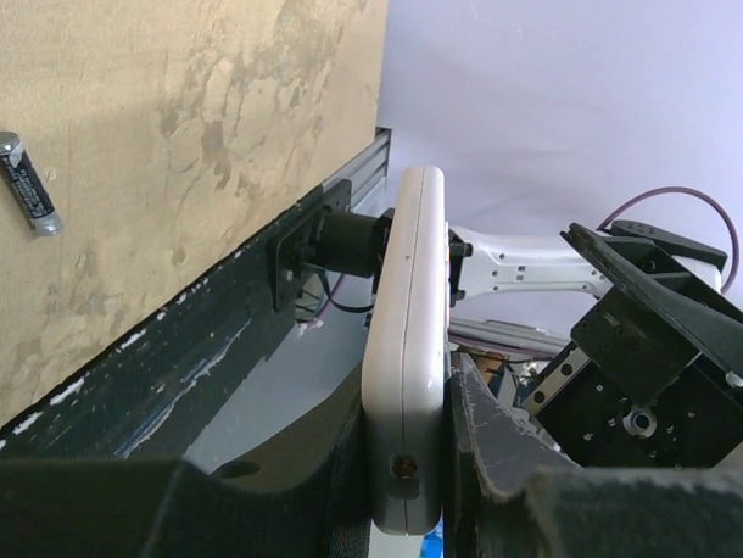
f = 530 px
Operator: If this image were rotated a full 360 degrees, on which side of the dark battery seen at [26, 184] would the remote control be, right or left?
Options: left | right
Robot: right
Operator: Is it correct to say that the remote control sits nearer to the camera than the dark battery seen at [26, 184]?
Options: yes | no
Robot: yes
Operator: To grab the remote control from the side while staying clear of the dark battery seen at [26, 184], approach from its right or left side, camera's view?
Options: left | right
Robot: right
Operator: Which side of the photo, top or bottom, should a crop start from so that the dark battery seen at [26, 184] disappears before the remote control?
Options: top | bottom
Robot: top
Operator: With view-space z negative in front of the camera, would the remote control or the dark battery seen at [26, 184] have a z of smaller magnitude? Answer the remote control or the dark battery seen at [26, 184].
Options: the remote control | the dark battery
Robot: the remote control
